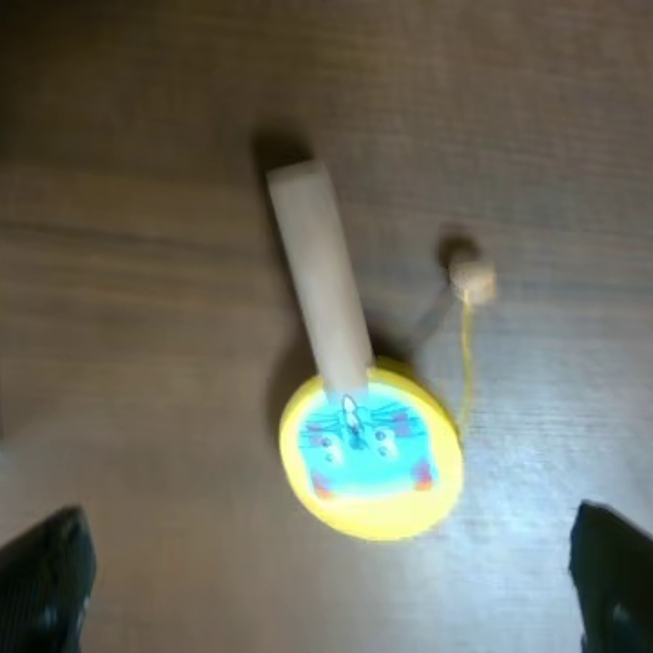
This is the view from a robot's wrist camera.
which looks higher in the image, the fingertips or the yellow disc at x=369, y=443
The yellow disc at x=369, y=443.
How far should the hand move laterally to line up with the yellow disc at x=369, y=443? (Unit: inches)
0.5 in to the right.
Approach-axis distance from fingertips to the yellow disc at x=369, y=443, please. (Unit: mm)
60 mm.
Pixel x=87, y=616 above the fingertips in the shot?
No.
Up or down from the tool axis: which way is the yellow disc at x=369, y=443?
Down.
